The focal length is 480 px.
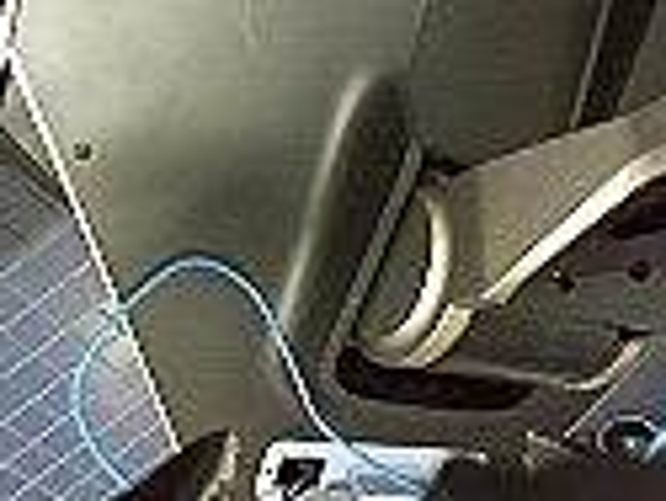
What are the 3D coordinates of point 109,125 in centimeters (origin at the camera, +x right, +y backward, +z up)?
(-12.4, -25.7, 6.9)

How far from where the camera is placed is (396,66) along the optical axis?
1.031 ft

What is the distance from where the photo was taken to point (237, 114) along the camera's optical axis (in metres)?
0.283

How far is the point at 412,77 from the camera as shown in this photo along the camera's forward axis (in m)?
0.359

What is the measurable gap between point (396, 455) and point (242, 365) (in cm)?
17.0

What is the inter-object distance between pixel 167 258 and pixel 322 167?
0.368 feet

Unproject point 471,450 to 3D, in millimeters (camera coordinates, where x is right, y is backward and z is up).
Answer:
(125, -436, -181)

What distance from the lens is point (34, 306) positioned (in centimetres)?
56.6

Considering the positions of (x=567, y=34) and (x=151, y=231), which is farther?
(x=567, y=34)

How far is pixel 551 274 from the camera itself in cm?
23.7

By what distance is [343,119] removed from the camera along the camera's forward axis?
0.305m

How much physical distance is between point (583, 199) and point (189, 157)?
0.207m

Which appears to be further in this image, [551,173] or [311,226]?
[311,226]

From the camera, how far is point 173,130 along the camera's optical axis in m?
0.271

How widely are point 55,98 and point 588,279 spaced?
278mm

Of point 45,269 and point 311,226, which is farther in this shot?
point 45,269

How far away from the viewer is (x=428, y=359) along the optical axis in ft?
0.927
